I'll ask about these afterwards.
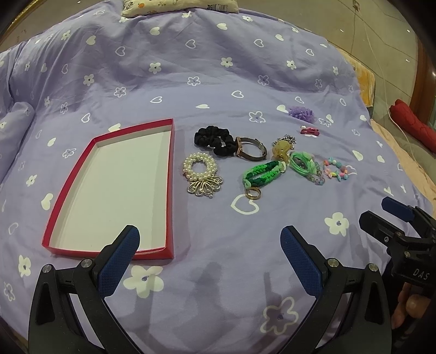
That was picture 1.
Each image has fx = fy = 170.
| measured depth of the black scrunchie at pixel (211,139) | 29.6 cm |
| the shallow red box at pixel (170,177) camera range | 23.7 cm |
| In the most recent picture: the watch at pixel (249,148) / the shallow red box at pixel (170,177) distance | 16.2 cm |
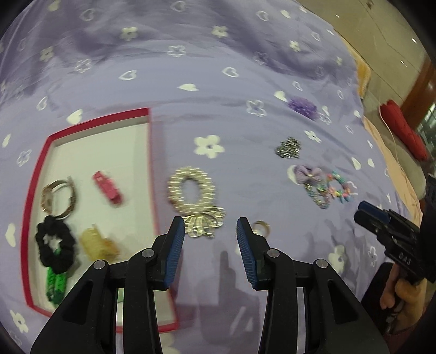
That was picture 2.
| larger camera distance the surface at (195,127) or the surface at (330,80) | the surface at (330,80) |
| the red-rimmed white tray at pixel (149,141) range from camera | 22.0 cm |
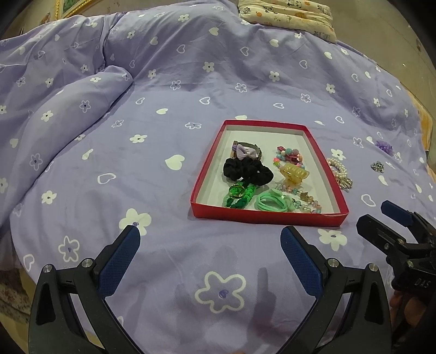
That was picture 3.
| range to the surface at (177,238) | 17.5 cm |
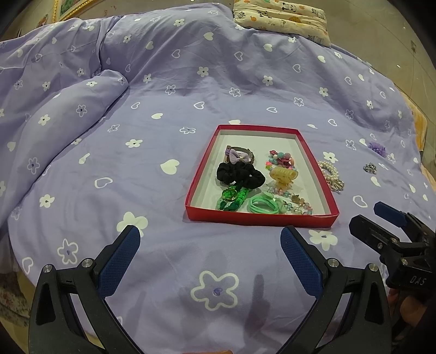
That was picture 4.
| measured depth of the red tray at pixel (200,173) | 28.3 cm |
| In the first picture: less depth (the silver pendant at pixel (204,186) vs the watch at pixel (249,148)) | the silver pendant |
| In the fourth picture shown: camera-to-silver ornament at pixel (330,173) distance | 29.1 cm |
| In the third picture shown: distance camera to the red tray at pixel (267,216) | 18.6 cm |
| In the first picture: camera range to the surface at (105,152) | 32.7 cm |
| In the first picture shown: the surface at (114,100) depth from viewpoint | 42.6 cm |
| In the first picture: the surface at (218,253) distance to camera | 16.4 cm |
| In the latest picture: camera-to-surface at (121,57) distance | 52.7 cm |
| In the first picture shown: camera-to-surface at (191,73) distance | 48.2 cm |
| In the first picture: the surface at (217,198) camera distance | 23.1 cm |
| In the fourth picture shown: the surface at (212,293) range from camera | 12.6 cm |
